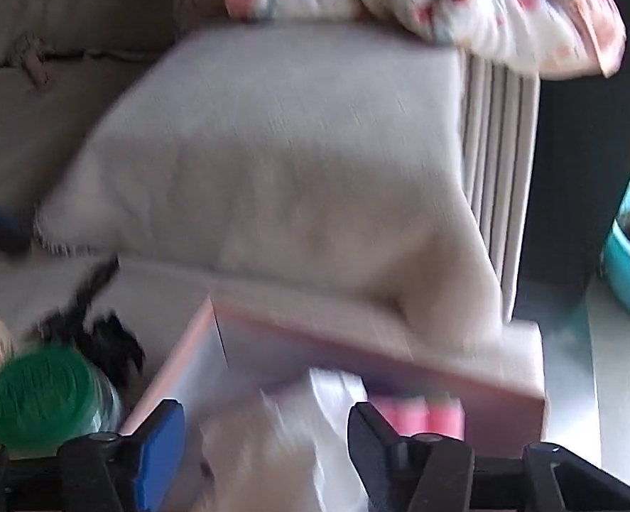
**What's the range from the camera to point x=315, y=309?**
368 millimetres

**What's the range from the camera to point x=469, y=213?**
295 millimetres

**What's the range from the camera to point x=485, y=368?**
330 millimetres

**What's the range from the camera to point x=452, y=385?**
266 millimetres

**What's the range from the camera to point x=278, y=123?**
310 millimetres

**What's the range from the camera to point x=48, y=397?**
232 millimetres

